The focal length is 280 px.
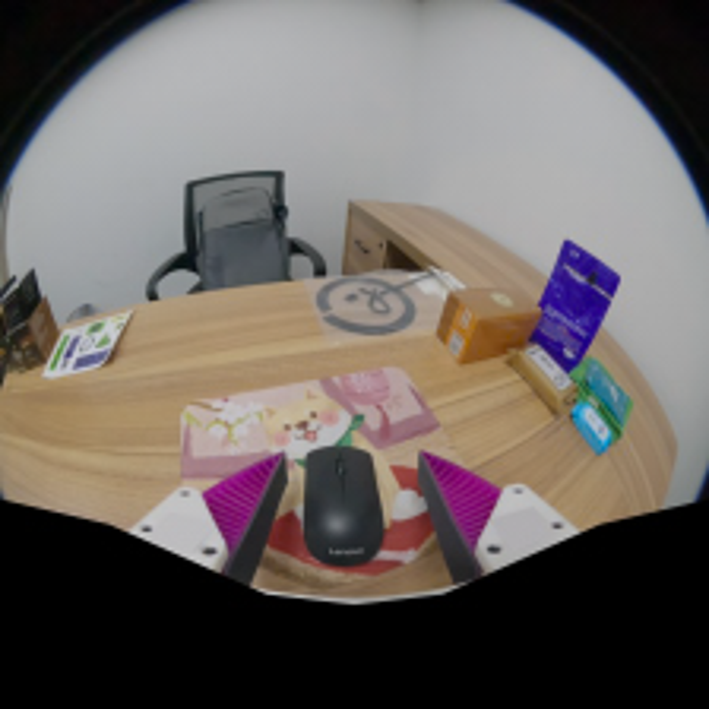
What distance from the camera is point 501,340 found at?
0.348 m

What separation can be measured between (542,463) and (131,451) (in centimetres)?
44.5

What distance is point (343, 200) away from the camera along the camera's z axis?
1.382 m

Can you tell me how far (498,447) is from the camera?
258 mm

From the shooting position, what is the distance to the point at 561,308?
348 mm

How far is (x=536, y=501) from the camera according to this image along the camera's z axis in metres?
0.081

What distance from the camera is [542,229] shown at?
28.63 inches

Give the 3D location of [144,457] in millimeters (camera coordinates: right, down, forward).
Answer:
(-206, 102, 195)

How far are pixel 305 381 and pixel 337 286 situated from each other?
0.219 m

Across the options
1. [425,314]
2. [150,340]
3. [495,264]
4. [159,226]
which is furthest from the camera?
[159,226]

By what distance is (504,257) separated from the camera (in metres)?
0.779

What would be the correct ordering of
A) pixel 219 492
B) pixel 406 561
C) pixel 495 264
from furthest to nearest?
pixel 495 264, pixel 406 561, pixel 219 492

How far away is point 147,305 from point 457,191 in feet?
4.224

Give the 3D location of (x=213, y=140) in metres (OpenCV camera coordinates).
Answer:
(-0.696, -1.044, 0.902)

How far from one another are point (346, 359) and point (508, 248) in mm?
919

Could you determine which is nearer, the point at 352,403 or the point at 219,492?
the point at 219,492

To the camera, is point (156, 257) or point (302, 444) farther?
point (156, 257)

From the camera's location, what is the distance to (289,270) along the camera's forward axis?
0.939m

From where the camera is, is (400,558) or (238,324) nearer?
(400,558)

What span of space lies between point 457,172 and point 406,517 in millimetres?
1360

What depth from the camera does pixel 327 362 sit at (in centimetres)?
32.7

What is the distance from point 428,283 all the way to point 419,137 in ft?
4.244

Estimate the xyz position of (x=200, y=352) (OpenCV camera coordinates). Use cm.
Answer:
(-19.4, 0.0, 31.1)
